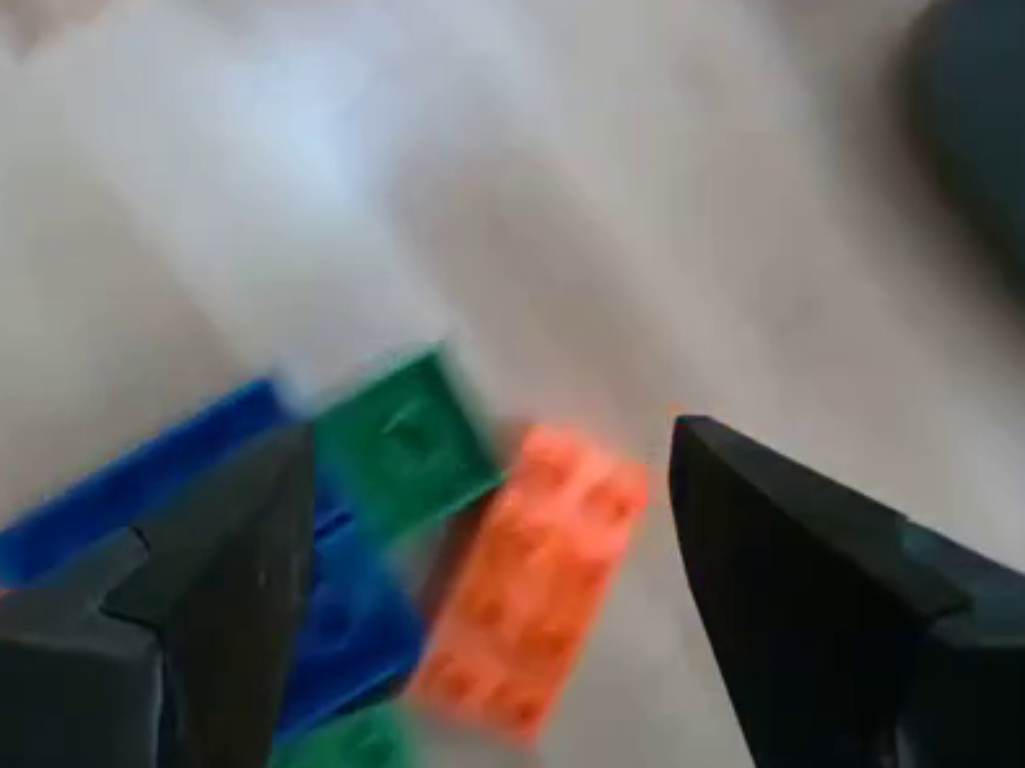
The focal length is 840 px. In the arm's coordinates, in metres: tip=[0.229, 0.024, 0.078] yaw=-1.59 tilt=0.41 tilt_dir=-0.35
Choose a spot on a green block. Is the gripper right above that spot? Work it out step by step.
Green block: at (403, 439)
Spot straight below the gripper: (410, 413)
Error right in the image ≈ -0.001 m
Error up in the image ≈ -0.006 m
Image right, in the arm's axes = (cos(yaw), sin(yaw)) = (cos(-1.59), sin(-1.59)) = (-0.019, -1.000)
Image up, in the arm's axes = (-sin(yaw), cos(yaw)) = (1.000, -0.019)
Move = error right * image right + error up * image up = -0.001 * (-0.019, -1.000) + (-0.006) * (1.000, -0.019) = (-0.006, 0.001) m
Goal = tip + move = (0.229, 0.024) + (-0.006, 0.001) = (0.223, 0.025) m
Distance to move = sqrt((-0.006)^2 + 0.001^2) = 0.006 m
Lined up (within 0.02 m)? 0.006 < 0.02, so yes
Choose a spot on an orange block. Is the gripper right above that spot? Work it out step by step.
Orange block: at (533, 574)
Spot straight below the gripper: (410, 413)
Error right in the image ≈ 0.027 m
Error up in the image ≈ -0.033 m
Image right, in the arm's axes = (cos(yaw), sin(yaw)) = (cos(-1.59), sin(-1.59)) = (-0.019, -1.000)
Image up, in the arm's axes = (-sin(yaw), cos(yaw)) = (1.000, -0.019)
Move = error right * image right + error up * image up = 0.027 * (-0.019, -1.000) + (-0.033) * (1.000, -0.019) = (-0.034, -0.026) m
Goal = tip + move = (0.229, 0.024) + (-0.034, -0.026) = (0.195, -0.002) m
Distance to move = sqrt((-0.034)^2 + (-0.026)^2) = 0.043 m
Lined up (within 0.02 m)? 0.043 >= 0.02, so no
